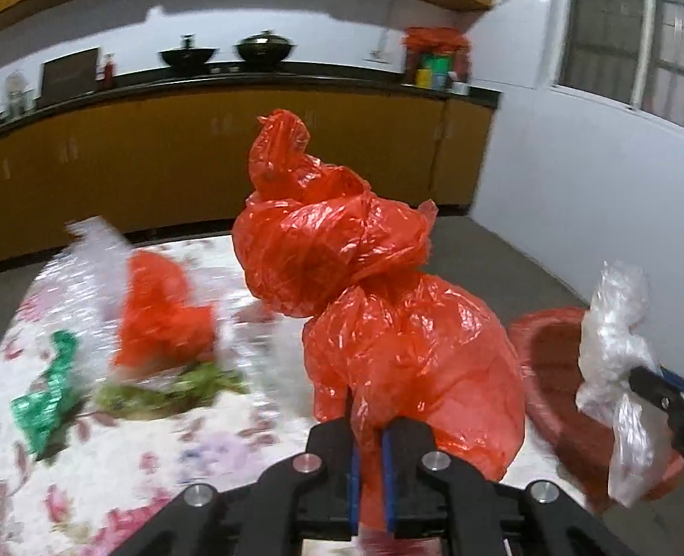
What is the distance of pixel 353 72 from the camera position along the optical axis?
1.990 metres

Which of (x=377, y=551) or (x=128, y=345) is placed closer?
(x=377, y=551)

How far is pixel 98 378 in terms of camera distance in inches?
9.49

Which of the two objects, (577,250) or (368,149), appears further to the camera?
(368,149)

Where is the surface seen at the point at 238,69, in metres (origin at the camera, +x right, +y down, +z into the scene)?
(-0.536, -1.050, 1.486)

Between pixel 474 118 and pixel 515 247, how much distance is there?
0.814 m

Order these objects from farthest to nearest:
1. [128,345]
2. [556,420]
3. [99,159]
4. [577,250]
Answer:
[577,250] → [99,159] → [556,420] → [128,345]

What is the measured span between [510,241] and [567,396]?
70.99 inches

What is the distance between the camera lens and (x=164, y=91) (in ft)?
4.116

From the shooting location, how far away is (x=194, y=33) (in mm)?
1540

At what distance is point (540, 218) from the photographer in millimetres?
1675

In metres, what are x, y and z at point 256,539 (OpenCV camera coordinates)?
(-0.016, 0.045, 0.048)

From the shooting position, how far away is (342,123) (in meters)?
1.636

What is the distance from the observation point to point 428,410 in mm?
99

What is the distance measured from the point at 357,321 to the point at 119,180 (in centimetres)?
171.5

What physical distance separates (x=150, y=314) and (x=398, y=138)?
1775 millimetres

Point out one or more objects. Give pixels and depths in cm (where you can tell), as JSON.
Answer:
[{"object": "flat olive-green wrapper", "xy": [166, 389], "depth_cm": 24.4}, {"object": "big crinkly orange-red plastic bag", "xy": [388, 307], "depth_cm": 11.5}, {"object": "flowery tabletop", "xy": [47, 484]}, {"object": "smaller orange-red crumpled bag", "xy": [161, 314], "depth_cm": 25.4}, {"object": "shiny clear bubbly sheet", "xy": [91, 261]}, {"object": "green crinkly wrapper", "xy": [44, 392]}]

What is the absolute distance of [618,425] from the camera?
0.526 feet
